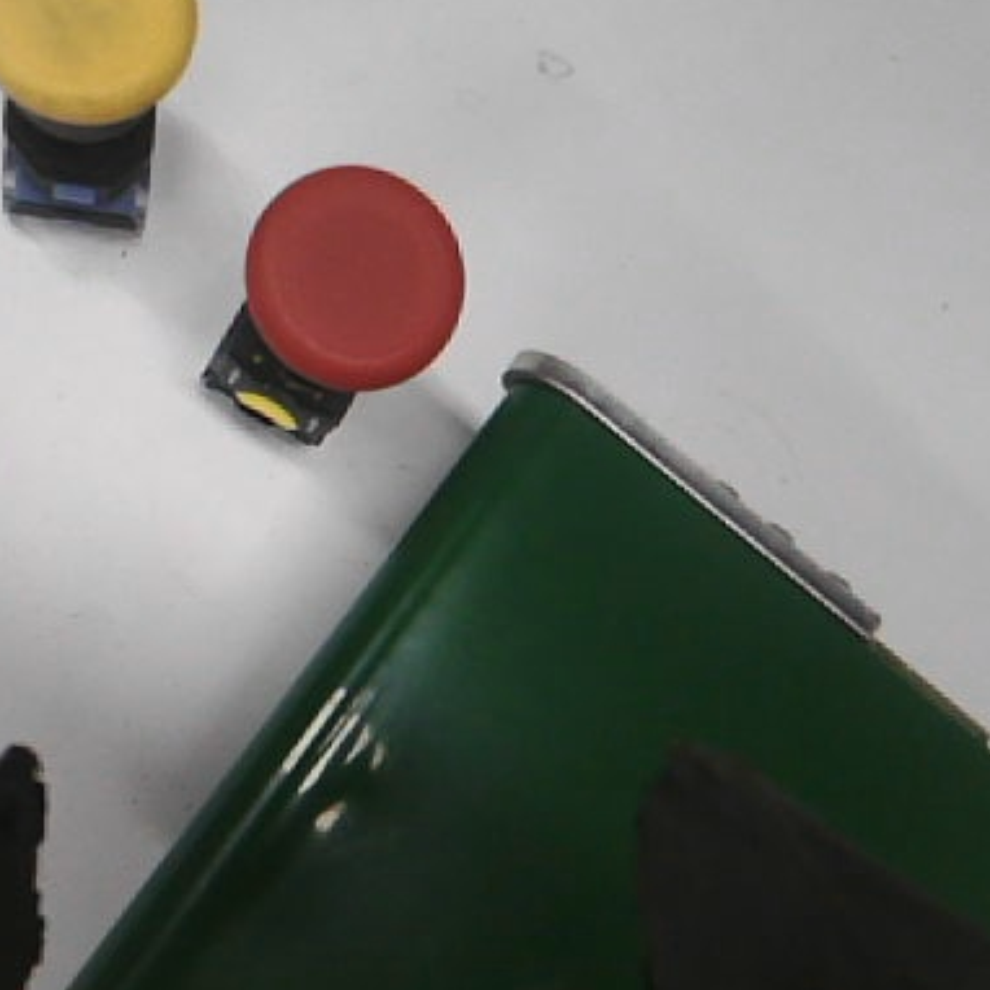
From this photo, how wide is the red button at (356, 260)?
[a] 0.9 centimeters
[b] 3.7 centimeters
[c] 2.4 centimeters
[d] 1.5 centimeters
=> [b] 3.7 centimeters
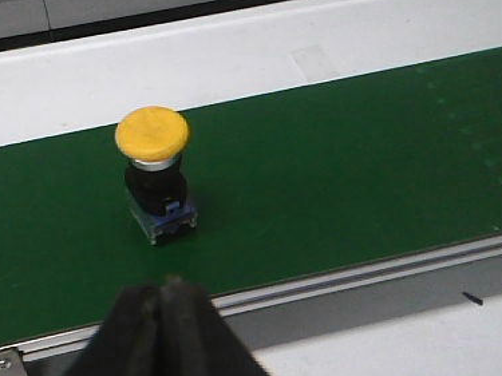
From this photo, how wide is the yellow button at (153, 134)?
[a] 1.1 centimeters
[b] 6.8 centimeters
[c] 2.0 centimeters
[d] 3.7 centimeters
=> [d] 3.7 centimeters
